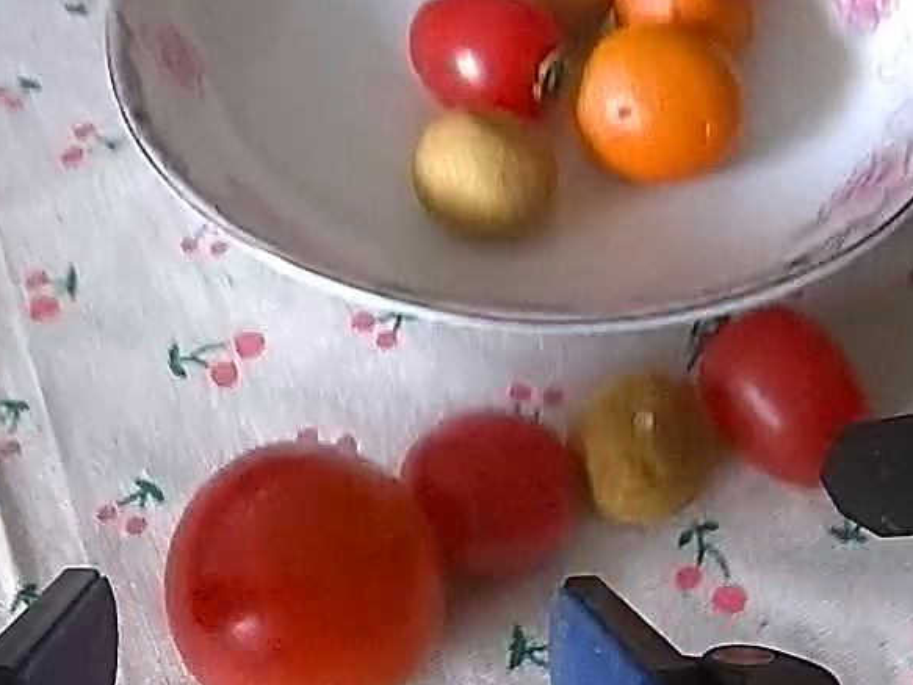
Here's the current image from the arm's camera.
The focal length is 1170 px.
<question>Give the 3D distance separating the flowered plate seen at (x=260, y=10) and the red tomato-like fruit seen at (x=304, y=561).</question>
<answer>It comes to 15.2 centimetres.</answer>
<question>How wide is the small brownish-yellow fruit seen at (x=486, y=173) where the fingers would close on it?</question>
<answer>2.7 centimetres</answer>
